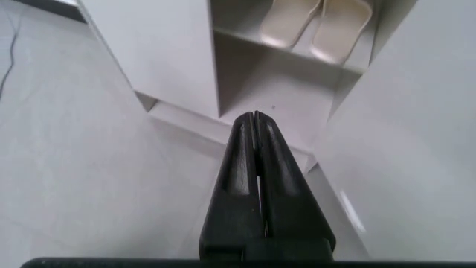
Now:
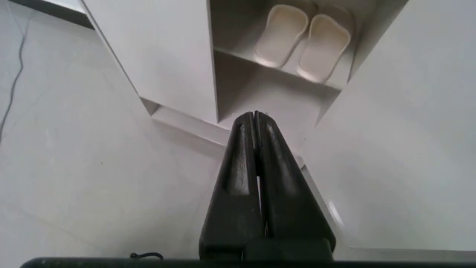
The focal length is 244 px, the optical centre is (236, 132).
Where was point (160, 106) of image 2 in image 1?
[158, 102]
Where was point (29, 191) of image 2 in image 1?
[15, 195]
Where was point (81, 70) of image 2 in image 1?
[75, 66]
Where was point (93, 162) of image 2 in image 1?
[85, 163]
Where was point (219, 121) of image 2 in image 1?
[220, 116]
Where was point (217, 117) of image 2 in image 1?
[219, 112]
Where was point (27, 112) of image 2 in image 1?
[16, 111]
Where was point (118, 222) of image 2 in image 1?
[111, 228]
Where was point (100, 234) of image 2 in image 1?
[91, 242]
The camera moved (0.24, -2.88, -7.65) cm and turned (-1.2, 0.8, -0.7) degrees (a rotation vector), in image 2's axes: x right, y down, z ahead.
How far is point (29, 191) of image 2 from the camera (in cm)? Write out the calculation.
In image 1: (15, 195)
Lens distortion: small
Corrected for the turn = (15, 195) rotated by (1.2, -0.8, 0.7) degrees = (9, 188)
Shift in x = 9 - 29 = -20 px
Pixels from centre = 9 - 236 = -227 px
Depth = (focal length * move right - pixels from centre * move ahead) / shift = (244 * 0.24 - (-227) * (-7.65)) / (-20) = (58.56 - 1736.55) / (-20) = -1677.99 / (-20) = 83.9 cm
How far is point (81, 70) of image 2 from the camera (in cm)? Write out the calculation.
In image 1: (75, 66)
Lens distortion: small
Corrected for the turn = (75, 66) rotated by (1.2, -0.8, 0.7) degrees = (70, 58)
Shift in y = 58 - 70 = -12 px
Pixels from centre = 58 - 132 = -74 px
Depth = (focal length * move down - pixels from centre * move ahead) / shift = (244 * (-2.88) - (-74) * (-7.65)) / (-12) = (-702.72 - 566.1) / (-12) = -1268.82 / (-12) = 105.7 cm
